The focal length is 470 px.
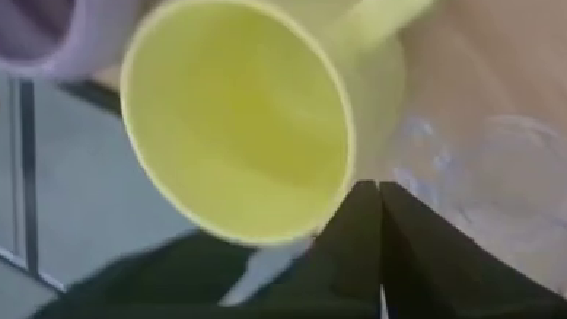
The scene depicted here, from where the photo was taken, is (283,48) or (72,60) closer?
(72,60)

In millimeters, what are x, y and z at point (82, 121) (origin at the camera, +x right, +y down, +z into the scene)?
(-684, -134, 1709)

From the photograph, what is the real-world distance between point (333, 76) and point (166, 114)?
73mm

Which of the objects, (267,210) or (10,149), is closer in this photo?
(267,210)

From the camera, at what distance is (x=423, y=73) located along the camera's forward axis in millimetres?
211

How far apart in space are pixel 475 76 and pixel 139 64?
0.138 meters

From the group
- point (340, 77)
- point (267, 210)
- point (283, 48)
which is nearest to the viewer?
point (340, 77)

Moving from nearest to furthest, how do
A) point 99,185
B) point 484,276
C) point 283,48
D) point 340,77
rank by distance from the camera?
point 484,276, point 340,77, point 283,48, point 99,185

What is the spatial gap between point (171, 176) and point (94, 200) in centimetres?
178.6

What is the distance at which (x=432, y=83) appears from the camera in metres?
0.211

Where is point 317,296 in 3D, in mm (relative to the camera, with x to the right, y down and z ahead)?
(4, 17, 60)

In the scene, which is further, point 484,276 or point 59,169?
point 59,169

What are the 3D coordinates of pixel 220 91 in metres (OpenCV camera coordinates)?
(-0.025, -0.028, 0.196)

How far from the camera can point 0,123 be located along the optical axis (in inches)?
75.32

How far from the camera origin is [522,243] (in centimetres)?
22.1

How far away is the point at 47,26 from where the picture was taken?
6.87 inches

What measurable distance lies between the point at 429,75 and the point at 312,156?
0.215ft

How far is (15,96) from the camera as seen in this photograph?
1.821 meters

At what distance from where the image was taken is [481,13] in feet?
0.621

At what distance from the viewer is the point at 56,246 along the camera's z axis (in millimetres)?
2050

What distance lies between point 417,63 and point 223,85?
87 millimetres

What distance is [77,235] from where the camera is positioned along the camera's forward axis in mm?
1957

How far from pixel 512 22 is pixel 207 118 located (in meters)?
0.131
